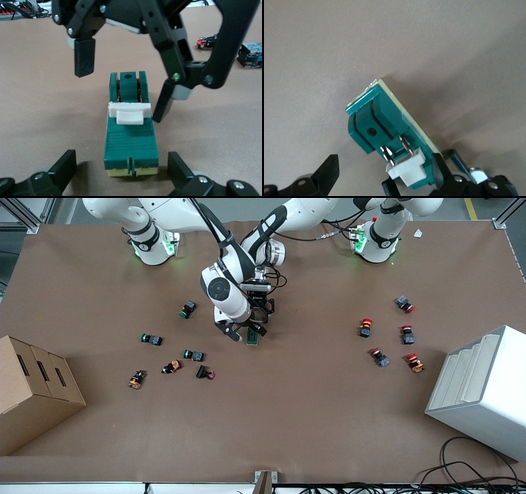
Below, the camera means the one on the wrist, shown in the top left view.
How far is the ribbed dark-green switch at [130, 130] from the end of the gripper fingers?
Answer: 4.2 cm from the fingertips.
